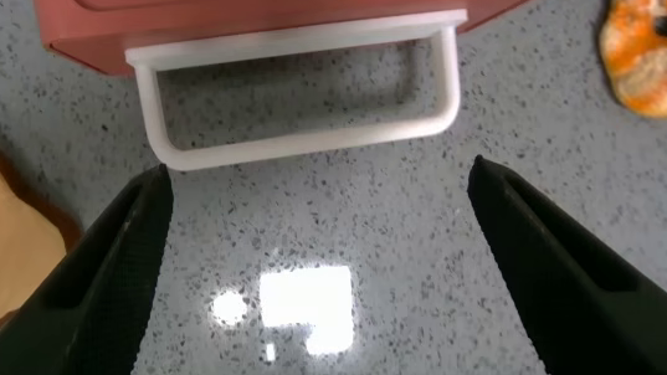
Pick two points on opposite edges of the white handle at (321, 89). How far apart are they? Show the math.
Real size ≈ 14.7 cm
Edge pixels: (143, 111), (457, 73)
Size in pixels = √((457 - 143)² + (111 - 73)²) = 316 px
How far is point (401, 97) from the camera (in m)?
0.23
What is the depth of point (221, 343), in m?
0.24
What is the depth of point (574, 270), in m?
0.08
